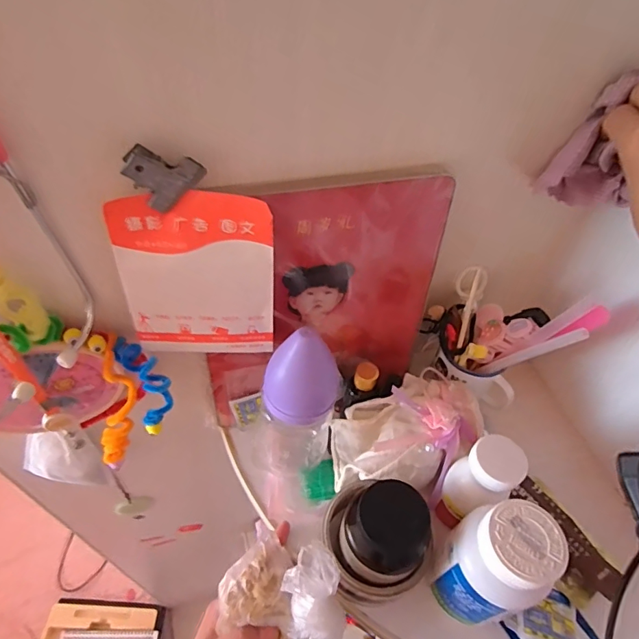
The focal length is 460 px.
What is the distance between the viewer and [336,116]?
0.296 meters

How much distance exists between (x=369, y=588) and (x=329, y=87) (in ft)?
1.126

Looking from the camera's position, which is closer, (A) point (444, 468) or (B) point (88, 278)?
(B) point (88, 278)

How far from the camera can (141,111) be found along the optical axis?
0.860 ft

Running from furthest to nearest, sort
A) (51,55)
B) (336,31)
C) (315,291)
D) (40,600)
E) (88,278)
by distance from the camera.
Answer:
(40,600) > (315,291) > (88,278) > (336,31) > (51,55)

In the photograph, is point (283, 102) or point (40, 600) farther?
point (40, 600)

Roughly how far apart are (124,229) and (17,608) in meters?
1.491

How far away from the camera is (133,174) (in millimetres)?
262

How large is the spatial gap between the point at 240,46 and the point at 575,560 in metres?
0.455

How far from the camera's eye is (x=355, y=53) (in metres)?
0.270

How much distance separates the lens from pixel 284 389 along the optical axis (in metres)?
0.351

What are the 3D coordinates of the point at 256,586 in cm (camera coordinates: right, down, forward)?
(-4.7, 19.6, 33.8)

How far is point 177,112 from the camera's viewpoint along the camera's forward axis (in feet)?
0.878

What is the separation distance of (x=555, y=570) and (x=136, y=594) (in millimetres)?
1365

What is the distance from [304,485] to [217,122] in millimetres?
312

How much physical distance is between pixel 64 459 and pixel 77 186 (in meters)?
0.289

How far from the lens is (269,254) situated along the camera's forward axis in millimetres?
311

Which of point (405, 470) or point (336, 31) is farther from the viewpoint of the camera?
point (405, 470)

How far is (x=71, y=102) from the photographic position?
0.252m

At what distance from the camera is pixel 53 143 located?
0.262 metres

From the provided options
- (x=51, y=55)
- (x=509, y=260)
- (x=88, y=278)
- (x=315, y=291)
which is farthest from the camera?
(x=509, y=260)

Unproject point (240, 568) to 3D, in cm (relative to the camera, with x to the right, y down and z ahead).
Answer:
(-5.9, 18.4, 34.0)

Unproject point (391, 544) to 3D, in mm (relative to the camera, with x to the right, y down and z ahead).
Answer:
(53, 166, 341)
